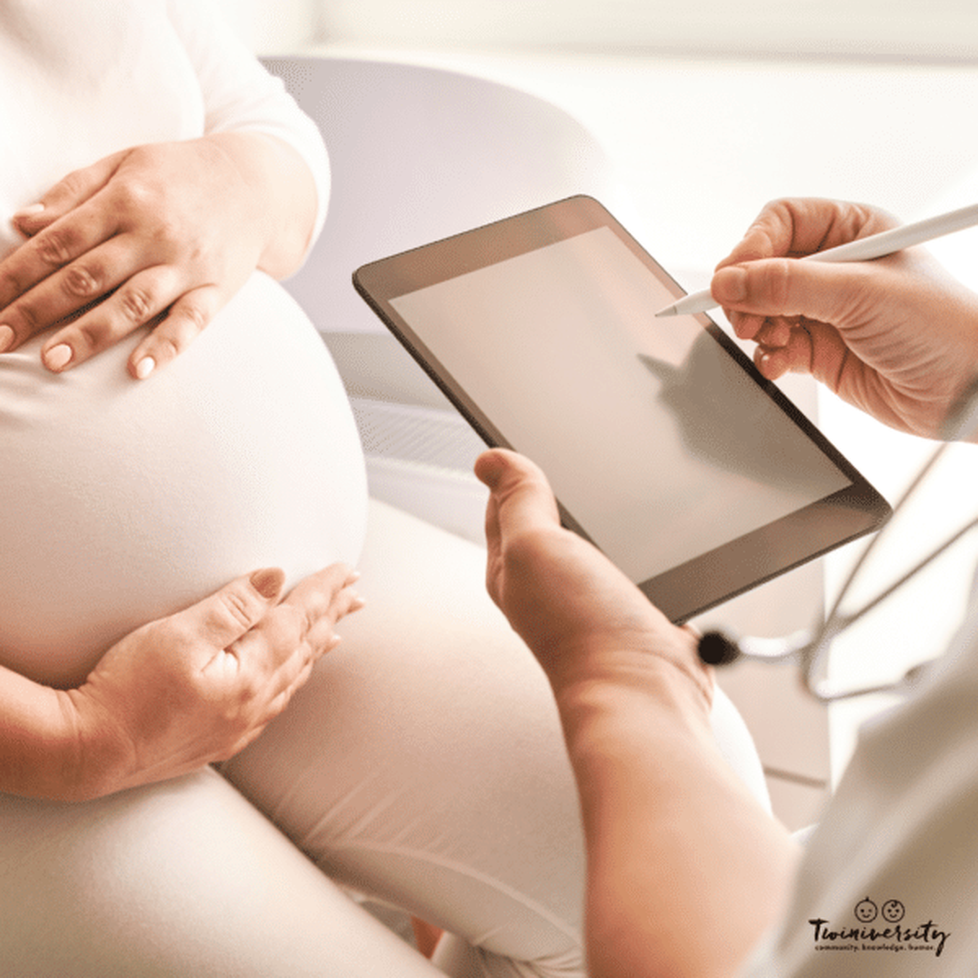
Could you figure out which of the tablet near x=623, y=403 and the white chair near x=405, y=204 is farther away?
=> the white chair
What's the overall length of the tablet near x=623, y=403? Answer in metres. Roughly is fine.
=> approx. 0.21m
